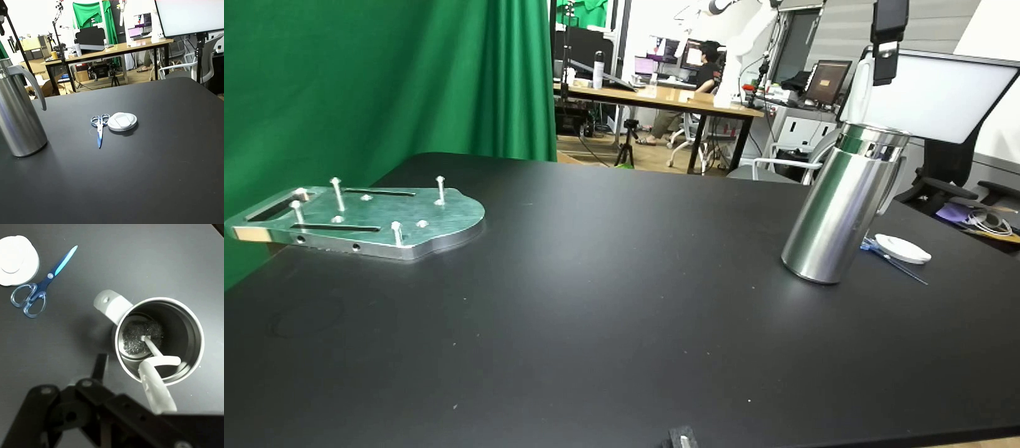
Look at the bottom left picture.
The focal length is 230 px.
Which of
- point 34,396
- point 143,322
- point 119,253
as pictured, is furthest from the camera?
point 119,253

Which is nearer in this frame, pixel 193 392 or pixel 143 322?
pixel 143 322

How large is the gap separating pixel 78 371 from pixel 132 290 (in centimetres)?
18.9

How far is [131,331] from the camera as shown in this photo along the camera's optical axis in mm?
391

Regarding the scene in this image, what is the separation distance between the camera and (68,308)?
1.459ft

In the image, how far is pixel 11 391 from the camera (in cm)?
45.0

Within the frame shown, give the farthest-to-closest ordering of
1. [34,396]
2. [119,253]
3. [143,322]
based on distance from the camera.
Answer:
[119,253] → [143,322] → [34,396]

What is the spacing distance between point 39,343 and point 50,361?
0.042 m

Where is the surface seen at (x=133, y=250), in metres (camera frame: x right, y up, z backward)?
(0.042, 0.165, -0.441)

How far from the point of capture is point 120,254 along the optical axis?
0.442 m

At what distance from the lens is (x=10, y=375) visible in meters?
0.449

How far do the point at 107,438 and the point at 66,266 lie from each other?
39.6 cm

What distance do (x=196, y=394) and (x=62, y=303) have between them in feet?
1.046

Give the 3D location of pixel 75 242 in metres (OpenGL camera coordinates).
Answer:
(-0.068, 0.179, -0.442)

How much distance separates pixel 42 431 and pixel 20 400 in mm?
405

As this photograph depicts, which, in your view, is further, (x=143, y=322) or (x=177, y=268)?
(x=177, y=268)

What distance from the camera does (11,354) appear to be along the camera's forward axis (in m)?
0.448

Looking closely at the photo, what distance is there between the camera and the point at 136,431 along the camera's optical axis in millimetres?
77

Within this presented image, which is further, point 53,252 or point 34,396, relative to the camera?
point 53,252

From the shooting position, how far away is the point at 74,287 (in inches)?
17.47

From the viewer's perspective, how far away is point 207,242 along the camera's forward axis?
440 mm

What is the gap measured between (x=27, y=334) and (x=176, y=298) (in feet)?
0.968

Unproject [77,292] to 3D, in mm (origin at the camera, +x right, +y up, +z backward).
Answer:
(-65, 83, -444)
